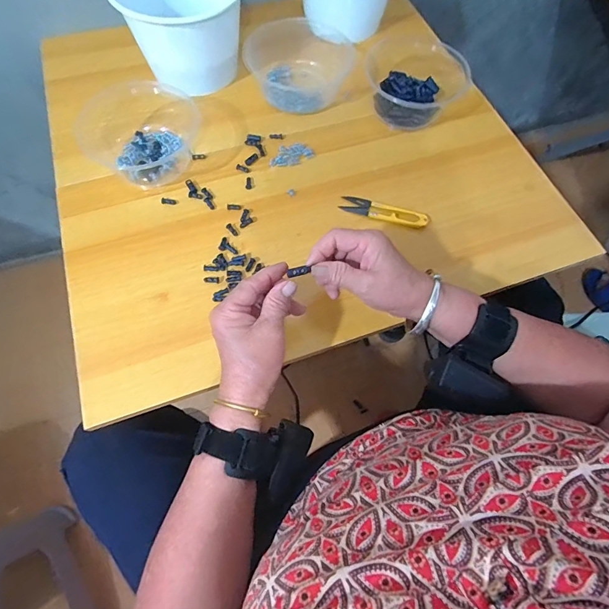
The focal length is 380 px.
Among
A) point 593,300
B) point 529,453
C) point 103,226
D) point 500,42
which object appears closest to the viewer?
point 529,453

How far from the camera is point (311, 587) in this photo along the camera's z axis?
0.197 metres

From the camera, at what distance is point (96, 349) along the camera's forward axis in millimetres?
372

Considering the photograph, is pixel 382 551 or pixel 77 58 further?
pixel 77 58

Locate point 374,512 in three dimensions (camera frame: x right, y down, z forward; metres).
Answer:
(0.041, 0.122, 0.228)

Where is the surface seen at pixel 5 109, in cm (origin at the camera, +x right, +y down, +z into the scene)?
(-50.4, -32.9, 62.4)

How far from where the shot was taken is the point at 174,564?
263 millimetres

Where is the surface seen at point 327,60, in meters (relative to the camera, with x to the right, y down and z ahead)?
(0.030, -0.332, 0.506)

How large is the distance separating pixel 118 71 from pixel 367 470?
577 millimetres

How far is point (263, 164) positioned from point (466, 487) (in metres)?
0.398

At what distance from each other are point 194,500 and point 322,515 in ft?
0.324

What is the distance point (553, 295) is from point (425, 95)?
0.308 metres

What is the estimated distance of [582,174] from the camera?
953 mm

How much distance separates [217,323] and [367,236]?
0.469 feet

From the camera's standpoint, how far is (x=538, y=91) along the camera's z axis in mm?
903

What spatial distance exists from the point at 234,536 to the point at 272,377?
11.7 centimetres

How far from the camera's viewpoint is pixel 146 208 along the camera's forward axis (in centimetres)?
43.7

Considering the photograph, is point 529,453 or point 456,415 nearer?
point 529,453

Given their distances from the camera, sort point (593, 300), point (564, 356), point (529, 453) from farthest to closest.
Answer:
point (593, 300)
point (564, 356)
point (529, 453)

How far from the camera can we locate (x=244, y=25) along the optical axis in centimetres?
58.0

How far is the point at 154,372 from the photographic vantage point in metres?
0.370

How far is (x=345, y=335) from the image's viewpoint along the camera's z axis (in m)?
0.391

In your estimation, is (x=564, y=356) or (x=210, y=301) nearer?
(x=564, y=356)
